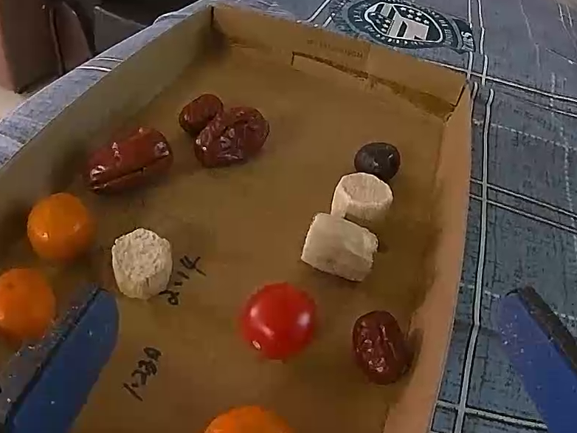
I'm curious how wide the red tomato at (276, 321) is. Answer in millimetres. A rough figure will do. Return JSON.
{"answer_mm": 29}
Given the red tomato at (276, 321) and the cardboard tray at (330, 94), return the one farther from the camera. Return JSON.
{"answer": "cardboard tray"}
